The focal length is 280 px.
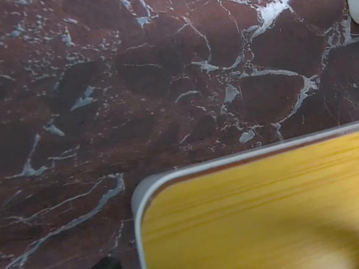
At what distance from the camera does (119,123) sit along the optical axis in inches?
7.44

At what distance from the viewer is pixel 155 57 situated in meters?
0.197

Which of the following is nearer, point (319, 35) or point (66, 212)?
point (66, 212)

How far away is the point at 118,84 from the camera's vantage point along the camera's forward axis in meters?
0.191

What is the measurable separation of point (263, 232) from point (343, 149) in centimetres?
3.9

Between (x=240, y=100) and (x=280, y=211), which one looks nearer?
(x=280, y=211)

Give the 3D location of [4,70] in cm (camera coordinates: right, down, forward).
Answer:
(-9.0, -3.4, 18.1)

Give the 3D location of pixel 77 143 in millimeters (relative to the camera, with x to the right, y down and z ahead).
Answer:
(-55, 4, 184)

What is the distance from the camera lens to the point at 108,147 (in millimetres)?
186

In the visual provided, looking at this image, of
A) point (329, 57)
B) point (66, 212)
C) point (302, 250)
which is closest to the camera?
point (302, 250)

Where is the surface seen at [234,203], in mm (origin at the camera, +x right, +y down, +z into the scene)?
(18, 21, 92)

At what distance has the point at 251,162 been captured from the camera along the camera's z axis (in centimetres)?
9.3

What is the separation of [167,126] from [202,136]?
2.4 centimetres

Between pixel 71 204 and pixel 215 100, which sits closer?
pixel 71 204

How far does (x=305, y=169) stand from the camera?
3.63 inches

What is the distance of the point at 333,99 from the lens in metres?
0.224

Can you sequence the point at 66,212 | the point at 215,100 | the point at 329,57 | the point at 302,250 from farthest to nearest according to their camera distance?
the point at 329,57
the point at 215,100
the point at 66,212
the point at 302,250

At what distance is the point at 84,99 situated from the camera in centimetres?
18.6

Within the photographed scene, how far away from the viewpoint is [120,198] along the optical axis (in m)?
0.185

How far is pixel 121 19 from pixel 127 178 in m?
0.095

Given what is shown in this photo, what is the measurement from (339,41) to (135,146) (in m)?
0.196

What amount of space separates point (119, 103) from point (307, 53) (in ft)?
0.508

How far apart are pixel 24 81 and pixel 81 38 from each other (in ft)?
0.122
